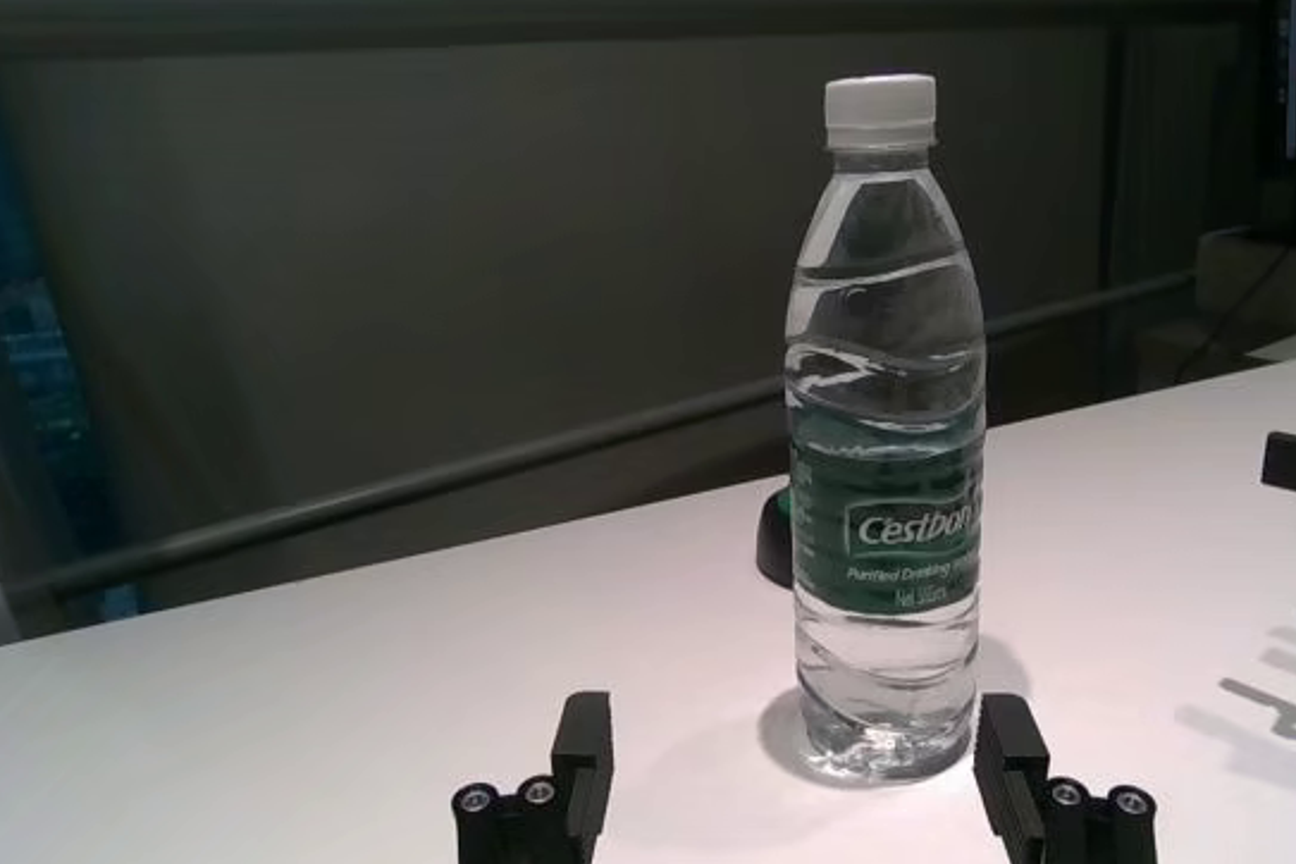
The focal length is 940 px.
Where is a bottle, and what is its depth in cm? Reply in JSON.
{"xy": [884, 313], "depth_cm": 27.2}
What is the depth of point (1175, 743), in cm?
33.4
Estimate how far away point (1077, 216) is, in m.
1.37
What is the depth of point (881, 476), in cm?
28.4
